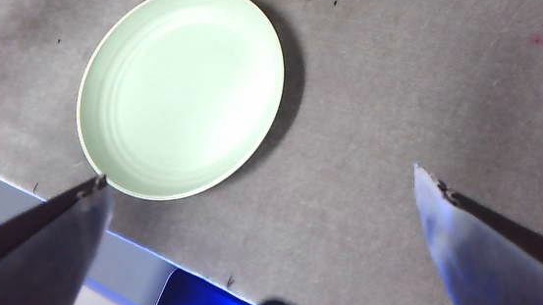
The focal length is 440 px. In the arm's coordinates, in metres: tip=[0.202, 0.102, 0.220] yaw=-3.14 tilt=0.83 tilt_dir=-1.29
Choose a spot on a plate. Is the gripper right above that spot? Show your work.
Plate: at (179, 93)
Where the gripper would land: (347, 253)
Gap right in the image ≈ -0.140 m
Gap up in the image ≈ 0.136 m
Image right, in the arm's axes = (cos(yaw), sin(yaw)) = (cos(-3.14), sin(-3.14)) = (-1.000, -0.002)
Image up, in the arm's axes = (-sin(yaw), cos(yaw)) = (0.002, -1.000)
Move = gap right · image right + gap up · image up = -0.140 · (-1.000, -0.002) + 0.136 · (0.002, -1.000) = (0.140, -0.136) m
Target = tip + move = (0.202, 0.102) + (0.140, -0.136) = (0.342, -0.034) m
Length of the move = √(0.140² + (-0.136)²) = 0.195 m
Lined up (within 0.02 m)? 0.195 ≥ 0.02, so no
